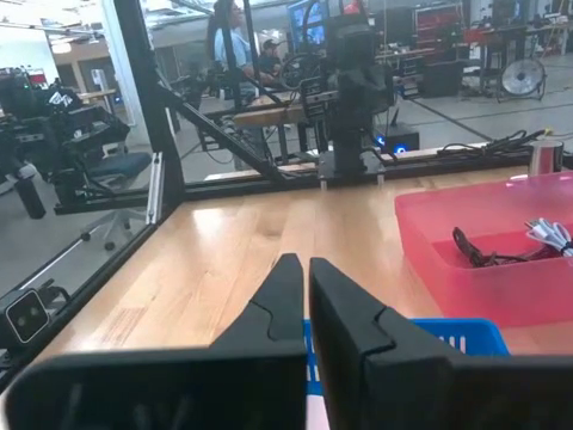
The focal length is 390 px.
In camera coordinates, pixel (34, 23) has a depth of 3.688 metres.
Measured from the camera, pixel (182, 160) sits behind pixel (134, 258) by 0.271 metres.
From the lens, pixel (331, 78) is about 0.569 metres away.
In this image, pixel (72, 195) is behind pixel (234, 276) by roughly 0.367 metres.
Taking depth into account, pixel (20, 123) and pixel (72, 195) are 0.175 metres apart.
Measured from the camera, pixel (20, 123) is 0.763 metres away.
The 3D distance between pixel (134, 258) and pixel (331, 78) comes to 0.399 metres.
